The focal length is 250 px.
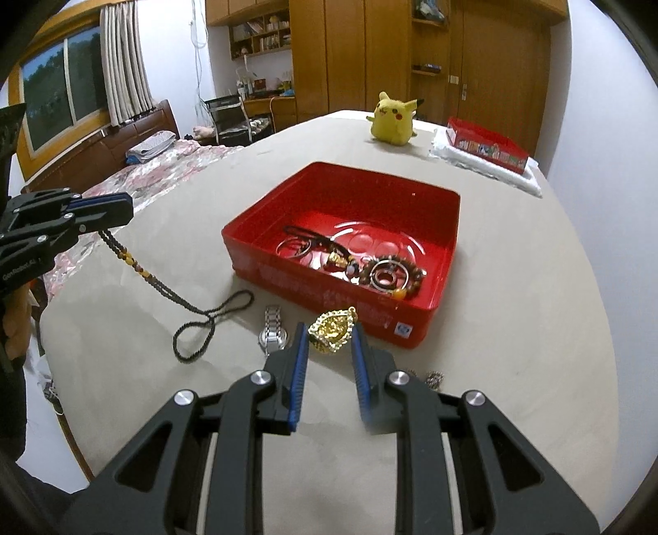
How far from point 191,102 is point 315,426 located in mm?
3270

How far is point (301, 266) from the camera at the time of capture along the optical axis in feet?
0.760

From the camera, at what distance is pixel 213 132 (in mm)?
2199

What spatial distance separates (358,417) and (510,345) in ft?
0.624

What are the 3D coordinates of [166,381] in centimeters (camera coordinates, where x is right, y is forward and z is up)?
(-17.2, 20.6, -11.7)

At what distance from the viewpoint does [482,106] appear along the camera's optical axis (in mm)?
1758

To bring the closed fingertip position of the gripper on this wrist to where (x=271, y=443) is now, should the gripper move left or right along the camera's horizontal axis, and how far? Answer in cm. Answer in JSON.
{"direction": "left", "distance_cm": 5.1}

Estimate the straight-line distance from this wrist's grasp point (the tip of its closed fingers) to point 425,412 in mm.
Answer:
75

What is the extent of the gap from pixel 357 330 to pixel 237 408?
2.66 inches

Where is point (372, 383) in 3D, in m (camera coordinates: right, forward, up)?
(0.014, 0.075, -0.037)

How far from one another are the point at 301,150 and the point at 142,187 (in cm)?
152.0

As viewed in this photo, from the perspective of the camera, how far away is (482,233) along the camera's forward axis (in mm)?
367

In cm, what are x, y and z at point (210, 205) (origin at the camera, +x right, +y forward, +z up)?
(-23.6, 44.8, 12.6)

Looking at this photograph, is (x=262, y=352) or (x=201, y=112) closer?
(x=262, y=352)

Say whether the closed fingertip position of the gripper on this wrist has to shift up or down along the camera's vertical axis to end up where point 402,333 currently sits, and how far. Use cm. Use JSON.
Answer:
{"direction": "down", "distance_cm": 2.3}

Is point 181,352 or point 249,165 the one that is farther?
point 249,165

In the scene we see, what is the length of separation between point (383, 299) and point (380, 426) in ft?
0.474

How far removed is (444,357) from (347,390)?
10.4cm

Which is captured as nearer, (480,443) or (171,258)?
(480,443)

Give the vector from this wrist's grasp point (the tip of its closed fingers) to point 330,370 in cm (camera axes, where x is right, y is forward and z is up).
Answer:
(-0.1, 9.5, -5.8)

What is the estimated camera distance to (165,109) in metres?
1.813

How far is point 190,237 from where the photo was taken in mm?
379

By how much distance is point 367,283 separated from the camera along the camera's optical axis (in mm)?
290

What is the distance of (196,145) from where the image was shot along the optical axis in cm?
191.5

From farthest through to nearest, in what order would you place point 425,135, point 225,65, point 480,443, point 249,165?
point 225,65, point 425,135, point 249,165, point 480,443

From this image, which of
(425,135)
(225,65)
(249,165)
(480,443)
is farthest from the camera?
(225,65)

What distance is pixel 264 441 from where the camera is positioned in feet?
0.570
